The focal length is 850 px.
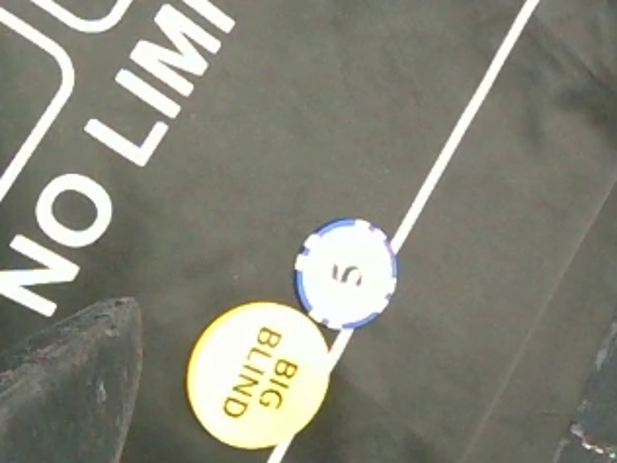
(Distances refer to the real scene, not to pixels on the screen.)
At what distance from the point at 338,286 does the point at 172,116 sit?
3.30 inches

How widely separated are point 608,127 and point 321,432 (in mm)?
175

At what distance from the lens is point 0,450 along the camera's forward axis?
104mm

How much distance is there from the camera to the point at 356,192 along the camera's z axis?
0.306 meters

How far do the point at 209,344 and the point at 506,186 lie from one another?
0.433 ft

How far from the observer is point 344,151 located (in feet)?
0.991

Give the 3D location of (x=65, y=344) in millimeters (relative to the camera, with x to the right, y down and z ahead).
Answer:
(-34, 16, 124)

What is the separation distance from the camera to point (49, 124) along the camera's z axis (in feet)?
0.861

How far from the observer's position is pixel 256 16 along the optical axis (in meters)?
0.284

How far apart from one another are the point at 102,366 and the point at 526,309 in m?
0.240

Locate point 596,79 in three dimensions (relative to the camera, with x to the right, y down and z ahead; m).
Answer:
(0.122, -0.064, 0.344)

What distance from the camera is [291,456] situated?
1.005 ft

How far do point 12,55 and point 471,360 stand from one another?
19.9 cm

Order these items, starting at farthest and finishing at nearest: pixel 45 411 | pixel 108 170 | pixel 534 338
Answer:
pixel 534 338 → pixel 108 170 → pixel 45 411

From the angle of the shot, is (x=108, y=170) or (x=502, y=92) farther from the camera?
(x=502, y=92)

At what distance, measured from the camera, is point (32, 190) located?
0.861 ft

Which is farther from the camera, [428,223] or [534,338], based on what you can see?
[534,338]

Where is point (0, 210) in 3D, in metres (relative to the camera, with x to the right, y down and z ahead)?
(-0.090, -0.006, 0.260)

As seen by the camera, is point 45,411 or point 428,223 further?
point 428,223

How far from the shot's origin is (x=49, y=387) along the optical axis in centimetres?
11.6

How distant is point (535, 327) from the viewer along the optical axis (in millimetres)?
345

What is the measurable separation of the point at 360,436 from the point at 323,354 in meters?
0.037

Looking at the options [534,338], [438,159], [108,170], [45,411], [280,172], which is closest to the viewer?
[45,411]
